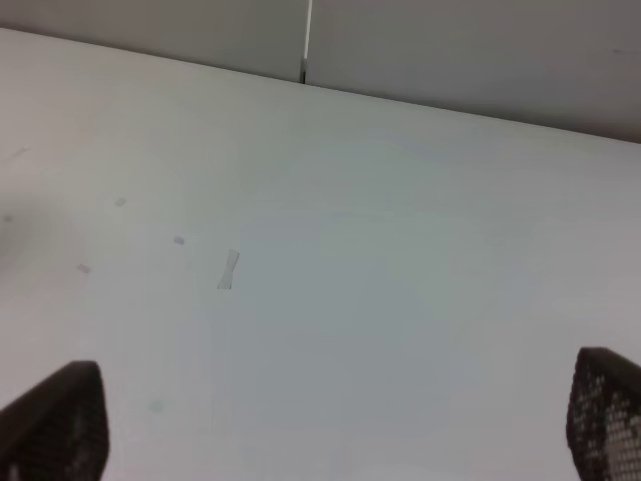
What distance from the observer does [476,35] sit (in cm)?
57.7

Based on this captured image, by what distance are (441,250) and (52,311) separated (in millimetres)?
280

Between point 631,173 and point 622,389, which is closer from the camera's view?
point 622,389

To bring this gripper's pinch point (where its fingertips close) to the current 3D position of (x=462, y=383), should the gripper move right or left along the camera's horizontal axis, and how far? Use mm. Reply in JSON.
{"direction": "right", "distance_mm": 87}

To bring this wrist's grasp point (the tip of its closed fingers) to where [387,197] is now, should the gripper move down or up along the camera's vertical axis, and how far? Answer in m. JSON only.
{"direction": "up", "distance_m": 0.071}

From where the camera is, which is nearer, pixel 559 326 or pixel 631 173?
pixel 559 326

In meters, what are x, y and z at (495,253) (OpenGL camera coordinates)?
(0.141, -0.006, -0.480)

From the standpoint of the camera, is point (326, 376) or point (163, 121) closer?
point (326, 376)

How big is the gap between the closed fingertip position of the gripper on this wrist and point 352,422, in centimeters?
24.5

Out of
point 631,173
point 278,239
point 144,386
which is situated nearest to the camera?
point 144,386

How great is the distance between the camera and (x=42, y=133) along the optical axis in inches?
19.77

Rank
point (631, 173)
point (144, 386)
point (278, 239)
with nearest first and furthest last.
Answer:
point (144, 386)
point (278, 239)
point (631, 173)

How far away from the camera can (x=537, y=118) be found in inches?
25.27

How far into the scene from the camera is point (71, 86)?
55.8 centimetres

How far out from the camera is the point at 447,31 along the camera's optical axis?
1.890ft

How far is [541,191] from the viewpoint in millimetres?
543

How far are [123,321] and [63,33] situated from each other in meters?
0.390

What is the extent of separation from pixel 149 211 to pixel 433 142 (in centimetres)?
27.6

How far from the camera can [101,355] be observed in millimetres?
357

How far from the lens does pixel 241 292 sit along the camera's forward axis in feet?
1.350

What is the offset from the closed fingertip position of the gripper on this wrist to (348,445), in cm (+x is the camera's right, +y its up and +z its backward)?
(1.3, -8.2, -22.3)

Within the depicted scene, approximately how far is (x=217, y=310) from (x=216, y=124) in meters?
0.214

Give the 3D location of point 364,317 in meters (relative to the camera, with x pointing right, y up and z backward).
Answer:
(0.032, -0.049, -0.411)

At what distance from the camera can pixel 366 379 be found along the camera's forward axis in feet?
1.231

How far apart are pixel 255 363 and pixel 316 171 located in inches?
8.04

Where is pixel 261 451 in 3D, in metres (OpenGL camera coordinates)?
(-0.031, -0.114, -0.336)

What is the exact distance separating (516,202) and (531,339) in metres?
0.151
